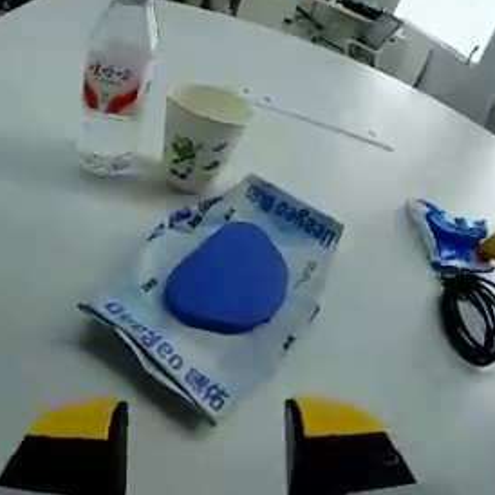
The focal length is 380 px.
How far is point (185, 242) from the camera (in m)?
0.289
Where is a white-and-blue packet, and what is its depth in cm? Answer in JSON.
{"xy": [181, 347], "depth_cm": 21.7}
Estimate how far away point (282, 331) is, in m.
0.249
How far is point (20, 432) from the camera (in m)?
0.167
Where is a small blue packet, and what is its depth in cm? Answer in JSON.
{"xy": [443, 235], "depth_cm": 39.3}
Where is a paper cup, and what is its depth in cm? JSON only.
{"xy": [206, 136], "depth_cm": 29.1}
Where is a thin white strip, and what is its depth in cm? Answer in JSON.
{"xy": [313, 121], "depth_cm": 54.6}
